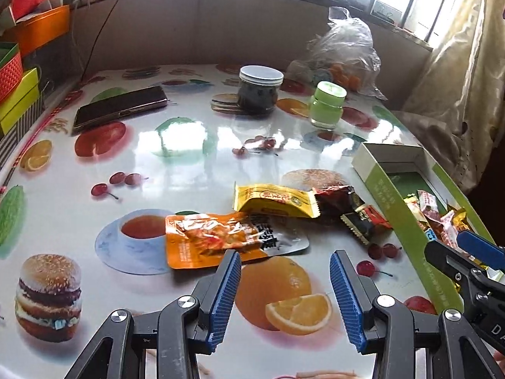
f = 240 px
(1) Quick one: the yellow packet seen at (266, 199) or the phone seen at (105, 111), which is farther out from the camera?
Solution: phone
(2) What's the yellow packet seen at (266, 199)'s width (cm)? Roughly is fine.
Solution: 3
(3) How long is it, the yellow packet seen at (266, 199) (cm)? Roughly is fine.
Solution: 8
